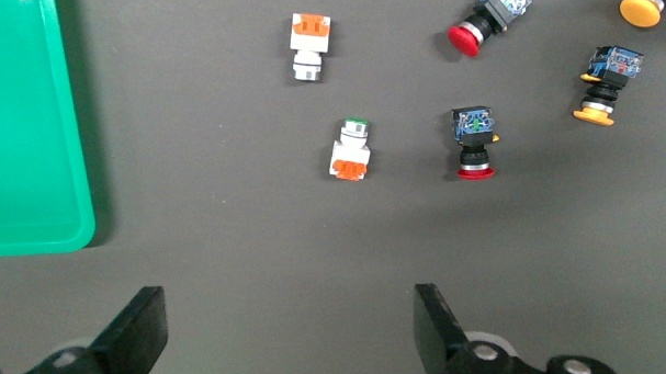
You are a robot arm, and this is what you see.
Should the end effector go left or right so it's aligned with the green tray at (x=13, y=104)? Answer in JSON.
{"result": "left"}
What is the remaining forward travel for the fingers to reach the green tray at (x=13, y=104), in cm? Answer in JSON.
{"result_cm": 29}
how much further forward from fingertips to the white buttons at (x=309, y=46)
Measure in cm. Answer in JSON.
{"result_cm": 26}
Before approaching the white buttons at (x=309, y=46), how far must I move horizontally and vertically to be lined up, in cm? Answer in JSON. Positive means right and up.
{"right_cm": 0, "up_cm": 14}
